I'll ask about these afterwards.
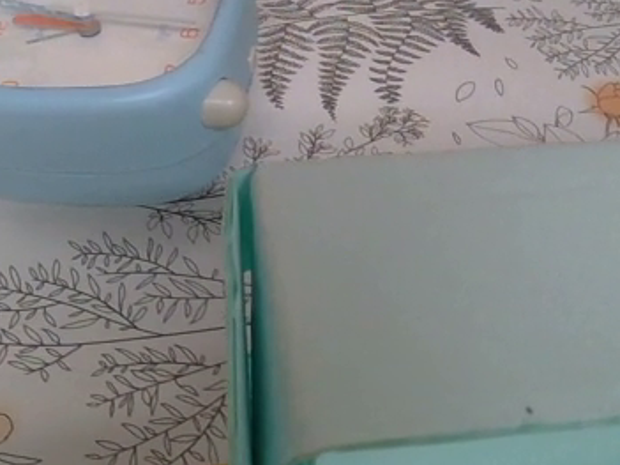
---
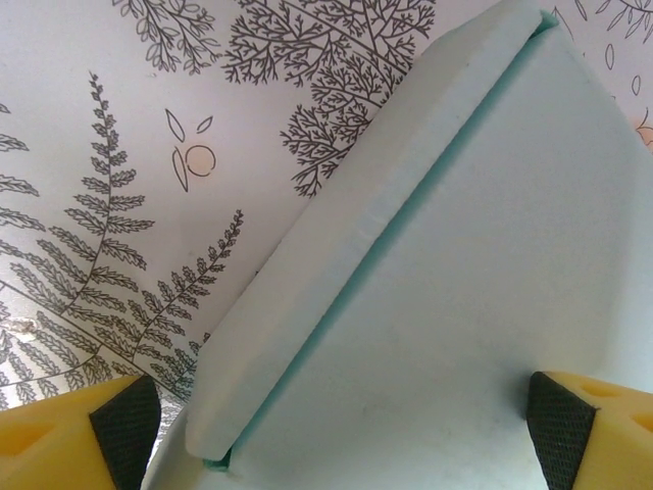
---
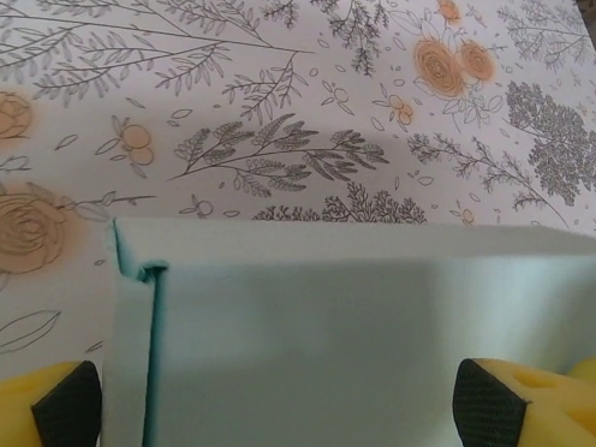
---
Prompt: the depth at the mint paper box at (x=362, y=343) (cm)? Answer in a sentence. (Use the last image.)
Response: It's roughly 9.6 centimetres from the lens.

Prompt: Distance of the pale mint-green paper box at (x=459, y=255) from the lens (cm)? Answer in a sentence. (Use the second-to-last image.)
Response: The depth is 8.0 centimetres.

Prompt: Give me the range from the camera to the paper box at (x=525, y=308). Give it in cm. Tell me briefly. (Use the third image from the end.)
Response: Somewhere near 6.5 centimetres.

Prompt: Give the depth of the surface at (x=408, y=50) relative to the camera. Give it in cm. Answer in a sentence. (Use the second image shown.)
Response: The surface at (x=408, y=50) sits about 10.6 centimetres away.

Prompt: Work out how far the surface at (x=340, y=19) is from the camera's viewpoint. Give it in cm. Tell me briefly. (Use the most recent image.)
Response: Close to 25.0 centimetres.

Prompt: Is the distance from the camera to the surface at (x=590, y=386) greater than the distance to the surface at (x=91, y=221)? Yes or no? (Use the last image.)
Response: No.

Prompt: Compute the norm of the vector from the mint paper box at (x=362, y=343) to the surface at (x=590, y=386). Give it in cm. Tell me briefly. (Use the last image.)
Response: ~3.8 centimetres

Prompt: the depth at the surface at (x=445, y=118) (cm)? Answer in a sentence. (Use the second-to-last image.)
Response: The camera is 7.3 centimetres from the surface at (x=445, y=118).

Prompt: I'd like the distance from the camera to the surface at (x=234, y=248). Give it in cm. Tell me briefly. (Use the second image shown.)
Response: Approximately 10.4 centimetres.

